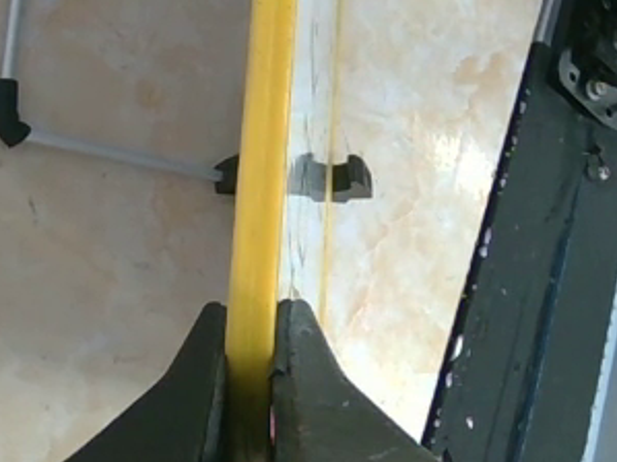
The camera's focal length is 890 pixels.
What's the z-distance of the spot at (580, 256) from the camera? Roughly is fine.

555 mm

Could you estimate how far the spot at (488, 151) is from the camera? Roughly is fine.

520 mm

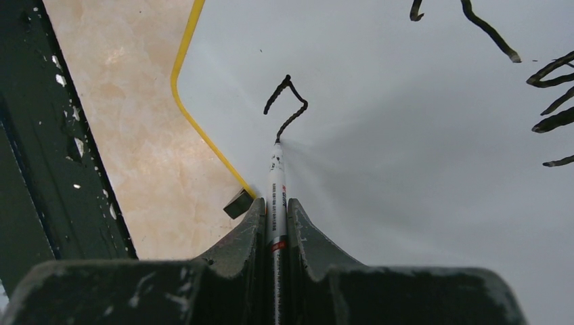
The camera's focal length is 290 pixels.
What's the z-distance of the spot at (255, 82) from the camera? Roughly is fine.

177 mm

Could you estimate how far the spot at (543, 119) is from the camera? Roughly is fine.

106 mm

